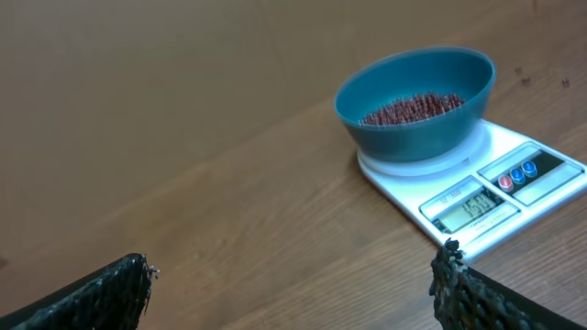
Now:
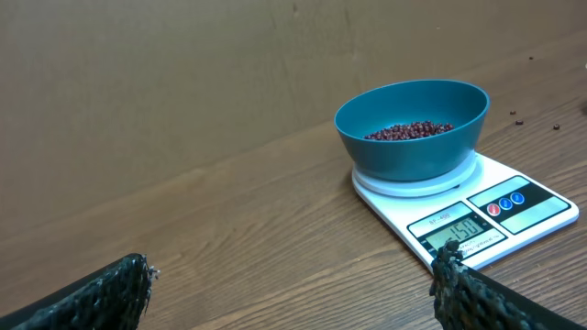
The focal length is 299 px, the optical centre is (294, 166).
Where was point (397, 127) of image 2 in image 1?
[399, 101]
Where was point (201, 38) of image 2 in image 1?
[185, 29]
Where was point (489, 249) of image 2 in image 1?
[502, 224]
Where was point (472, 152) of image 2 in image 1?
[480, 121]
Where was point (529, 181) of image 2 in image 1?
[540, 147]
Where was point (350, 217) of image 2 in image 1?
[360, 200]
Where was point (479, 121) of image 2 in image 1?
[485, 93]
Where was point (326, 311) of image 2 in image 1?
[347, 299]
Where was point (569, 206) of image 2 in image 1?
[581, 171]
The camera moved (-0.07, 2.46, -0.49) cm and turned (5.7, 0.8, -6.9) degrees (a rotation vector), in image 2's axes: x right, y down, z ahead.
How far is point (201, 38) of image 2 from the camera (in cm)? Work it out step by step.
Match in image 1: (185, 29)
Lens distortion: small
Corrected for the turn = (185, 29) rotated by (-5.7, -0.8, 6.9) degrees = (200, 51)
Shift in y = 51 - 38 = 13 px
Pixels from centre = 51 - 166 = -115 px
Depth = (focal length * move down - pixels from centre * move ahead) / shift = (299 * 2.46 - (-115) * (-0.49)) / 13 = (735.54 - 56.35) / 13 = 679.19 / 13 = 52.2 cm
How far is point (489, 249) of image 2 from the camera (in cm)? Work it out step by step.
Match in image 1: (502, 224)
Lens distortion: small
Corrected for the turn = (502, 224) rotated by (-5.7, -0.8, 6.9) degrees = (491, 280)
Shift in y = 280 - 249 = 31 px
Pixels from centre = 280 - 166 = 114 px
Depth = (focal length * move down - pixels from centre * move ahead) / shift = (299 * 2.46 - 114 * (-0.49)) / 31 = (735.54 - (-55.86)) / 31 = 791.4 / 31 = 25.5 cm
